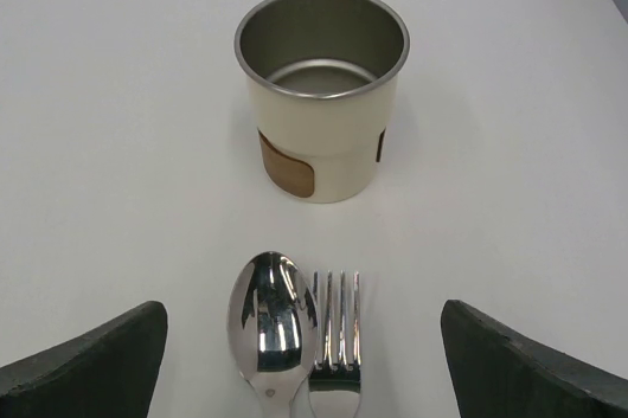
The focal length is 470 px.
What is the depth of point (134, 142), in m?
0.29
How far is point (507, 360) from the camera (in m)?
0.10
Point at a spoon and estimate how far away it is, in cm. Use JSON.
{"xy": [271, 306], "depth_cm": 21.2}
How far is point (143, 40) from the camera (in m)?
0.34
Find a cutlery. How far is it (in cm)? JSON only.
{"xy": [334, 375], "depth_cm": 21.2}
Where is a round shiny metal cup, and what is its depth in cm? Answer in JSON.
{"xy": [321, 51], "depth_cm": 25.0}
